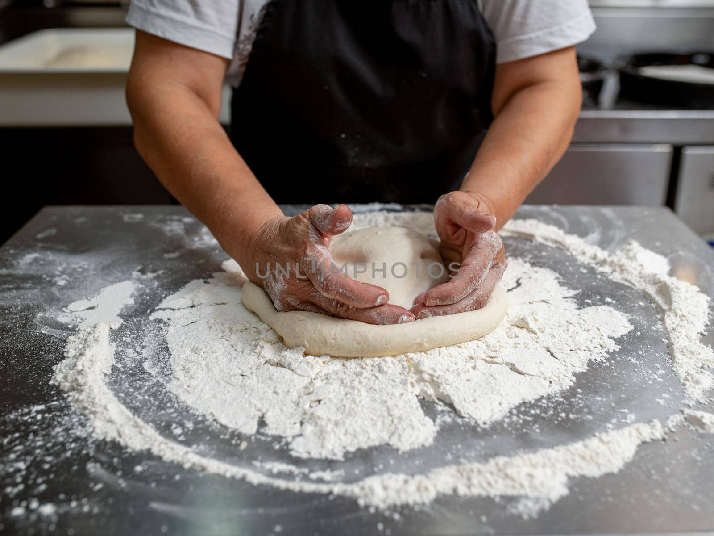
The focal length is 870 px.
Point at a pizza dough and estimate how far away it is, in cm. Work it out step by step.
Location: (399, 289)
Edge pixels: (249, 309), (504, 289)
Apparent size = sqrt((504 - 249)^2 + (309 - 289)^2) = 256 px
Real size: about 28.0 cm
Depth = focal length * real size / apparent size = 870 * 28.0 / 256 = 95.2 cm
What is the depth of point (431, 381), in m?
0.86
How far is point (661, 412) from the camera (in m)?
0.83
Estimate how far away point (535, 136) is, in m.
1.13
